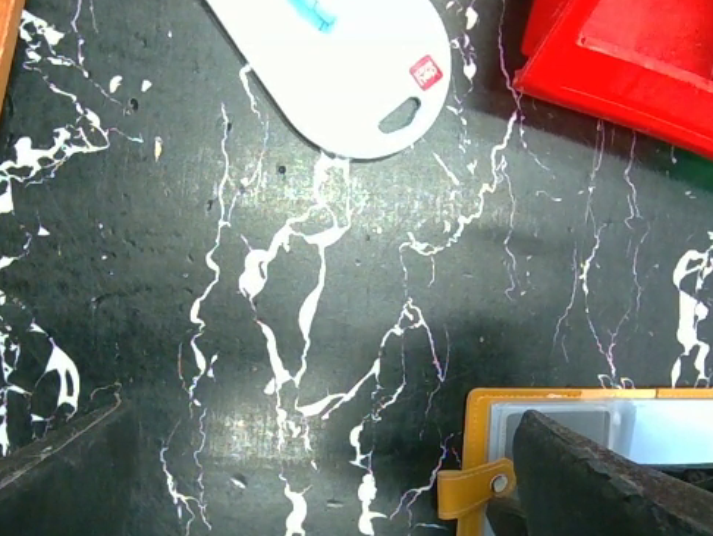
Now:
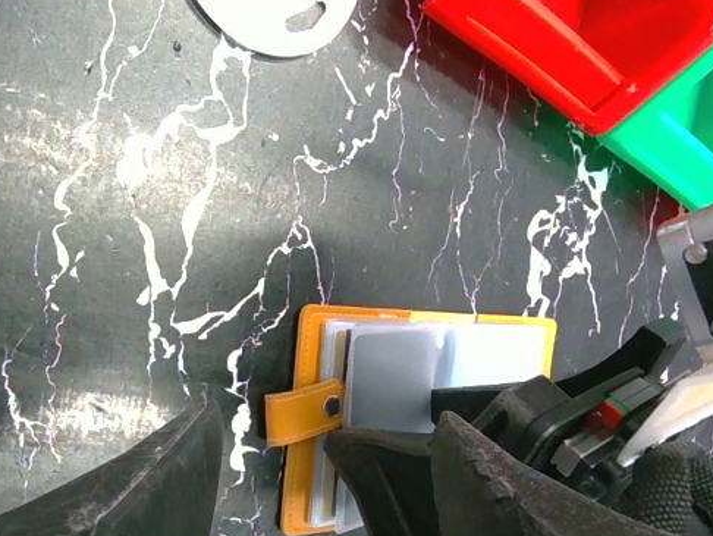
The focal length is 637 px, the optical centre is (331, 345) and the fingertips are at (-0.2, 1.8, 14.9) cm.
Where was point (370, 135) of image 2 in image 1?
[476, 211]
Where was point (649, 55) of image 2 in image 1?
out of view
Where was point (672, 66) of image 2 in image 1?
out of view
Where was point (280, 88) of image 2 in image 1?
[381, 185]
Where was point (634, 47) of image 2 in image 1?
out of view
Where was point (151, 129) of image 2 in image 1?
[266, 244]
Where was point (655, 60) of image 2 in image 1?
out of view
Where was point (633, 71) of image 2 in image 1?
out of view
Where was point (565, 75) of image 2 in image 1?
[690, 116]
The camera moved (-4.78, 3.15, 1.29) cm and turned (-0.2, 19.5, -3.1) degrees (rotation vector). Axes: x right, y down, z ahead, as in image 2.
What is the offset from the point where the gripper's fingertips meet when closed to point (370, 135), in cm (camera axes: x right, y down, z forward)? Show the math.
Same point in image 1: (476, 211)
Lens distortion: small
Without the rotation = (476, 211) rotated by (0.2, -19.5, 3.1) degrees = (264, 213)
Parallax in x = 264 − 370 = -106 px
Pixels from centre = 264 − 331 = -67 px
Depth = (focal length × move right − pixels from centre × move ahead) ÷ parallax = (637 × (-4.78) − (-67) × 1.29) ÷ (-106) = (-3044.86 − (-86.43)) ÷ (-106) = -2958.43 ÷ (-106) = 27.9 cm
Right of the camera = (x − centre x) × depth ÷ focal length = (370 − 331) × 27.9 ÷ 637 = 1.7 cm
Down from the camera = (y − centre y) × depth ÷ focal length = (135 − 345) × 27.9 ÷ 637 = -9.2 cm
From the fingertips = (right, down, depth) − fingertips = (1.7, -9.2, 27.9) − (-0.2, 1.8, 14.9) = (1.9, -11.0, 13.0) cm
If I closed now, would that point be between the fingertips? no
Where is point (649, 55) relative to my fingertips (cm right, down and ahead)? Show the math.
Same point in image 1: out of view, so can't triangulate
Estimated depth ≈ 29.4 cm
Right of the camera ≈ 14.9 cm
Down from the camera ≈ -13.6 cm
From the fingertips = (right, down, depth) − fingertips = (14.9, -13.6, 29.4) − (-0.2, 1.8, 14.9) = (15.1, -15.4, 14.5) cm
If I closed now, would that point be between the fingertips? no
